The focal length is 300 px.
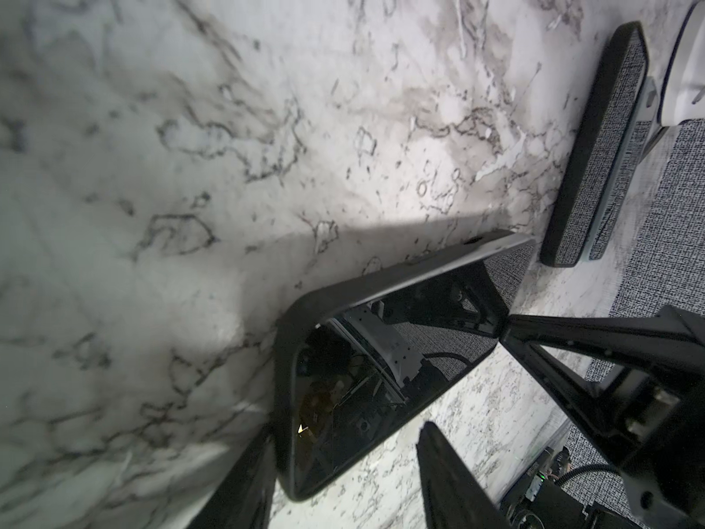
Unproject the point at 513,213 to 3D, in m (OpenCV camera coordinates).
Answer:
(0.093, -0.027, 0.173)

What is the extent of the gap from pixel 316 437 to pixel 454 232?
98 mm

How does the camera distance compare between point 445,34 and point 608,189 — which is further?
point 608,189

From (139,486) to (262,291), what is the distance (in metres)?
0.054

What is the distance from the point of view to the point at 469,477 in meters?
0.069

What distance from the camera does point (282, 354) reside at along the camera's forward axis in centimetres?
8.1

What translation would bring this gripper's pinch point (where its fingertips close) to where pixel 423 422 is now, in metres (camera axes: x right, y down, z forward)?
(0.043, 0.030, 0.073)

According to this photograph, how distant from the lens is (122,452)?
0.066 m

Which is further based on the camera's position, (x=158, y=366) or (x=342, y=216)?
(x=342, y=216)

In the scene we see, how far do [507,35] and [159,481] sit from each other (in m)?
0.187

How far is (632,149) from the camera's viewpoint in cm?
27.2

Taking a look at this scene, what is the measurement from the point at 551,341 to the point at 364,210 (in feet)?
0.442

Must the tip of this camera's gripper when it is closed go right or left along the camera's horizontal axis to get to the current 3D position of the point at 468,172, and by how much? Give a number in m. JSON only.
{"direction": "right", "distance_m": 0.054}

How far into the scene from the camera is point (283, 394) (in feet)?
0.270

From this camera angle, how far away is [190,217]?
64mm

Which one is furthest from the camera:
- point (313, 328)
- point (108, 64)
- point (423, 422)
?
point (423, 422)

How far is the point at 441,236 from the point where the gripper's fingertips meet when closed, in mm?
86

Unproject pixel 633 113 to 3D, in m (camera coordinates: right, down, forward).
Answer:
(0.218, -0.110, 0.238)

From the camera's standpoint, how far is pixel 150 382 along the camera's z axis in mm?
67

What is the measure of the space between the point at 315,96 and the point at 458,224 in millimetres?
88

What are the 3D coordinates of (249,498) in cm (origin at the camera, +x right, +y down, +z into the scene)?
(-2.6, 5.5, 7.2)

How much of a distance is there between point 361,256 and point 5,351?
84mm

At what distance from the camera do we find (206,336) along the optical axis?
0.073 metres

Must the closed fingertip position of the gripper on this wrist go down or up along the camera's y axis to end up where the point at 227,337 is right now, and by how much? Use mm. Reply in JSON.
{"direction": "up", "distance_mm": 35}

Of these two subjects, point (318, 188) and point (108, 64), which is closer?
point (108, 64)

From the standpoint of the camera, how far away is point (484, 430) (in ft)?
0.808

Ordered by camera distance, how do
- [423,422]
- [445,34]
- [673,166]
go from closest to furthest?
[445,34] < [423,422] < [673,166]
